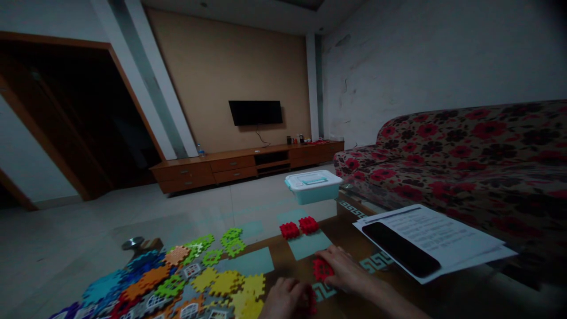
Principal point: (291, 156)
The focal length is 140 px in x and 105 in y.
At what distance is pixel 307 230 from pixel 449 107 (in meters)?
1.85

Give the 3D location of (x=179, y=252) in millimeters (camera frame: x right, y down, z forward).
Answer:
(-325, 371, 407)

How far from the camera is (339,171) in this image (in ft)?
4.62

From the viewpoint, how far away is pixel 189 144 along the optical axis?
1847 mm

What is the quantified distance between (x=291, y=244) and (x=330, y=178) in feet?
1.21

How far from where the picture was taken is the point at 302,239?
0.46m

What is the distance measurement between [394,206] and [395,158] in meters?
0.62

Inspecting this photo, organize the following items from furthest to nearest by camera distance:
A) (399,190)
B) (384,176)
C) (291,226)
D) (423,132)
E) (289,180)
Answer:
(423,132)
(384,176)
(399,190)
(289,180)
(291,226)

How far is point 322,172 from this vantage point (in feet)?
2.52

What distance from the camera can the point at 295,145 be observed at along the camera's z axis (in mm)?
2595

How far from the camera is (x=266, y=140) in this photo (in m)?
2.33

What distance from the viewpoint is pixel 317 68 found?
218.4 centimetres

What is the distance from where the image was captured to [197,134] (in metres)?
1.90

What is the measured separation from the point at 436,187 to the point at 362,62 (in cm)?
204.9

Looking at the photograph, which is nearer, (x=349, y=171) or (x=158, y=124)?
(x=349, y=171)

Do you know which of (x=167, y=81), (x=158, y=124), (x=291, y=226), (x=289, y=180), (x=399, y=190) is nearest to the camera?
(x=291, y=226)

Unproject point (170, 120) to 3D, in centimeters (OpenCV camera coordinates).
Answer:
(-138.3, -55.6, 161.5)

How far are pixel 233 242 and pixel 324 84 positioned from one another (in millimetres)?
2766

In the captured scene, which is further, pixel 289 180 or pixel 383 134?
pixel 383 134

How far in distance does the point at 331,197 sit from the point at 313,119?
2288mm

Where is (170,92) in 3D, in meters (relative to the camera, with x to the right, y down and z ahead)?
(-1.313, -0.936, 1.530)

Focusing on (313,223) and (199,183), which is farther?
(199,183)

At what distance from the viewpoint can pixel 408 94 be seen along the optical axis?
1502mm
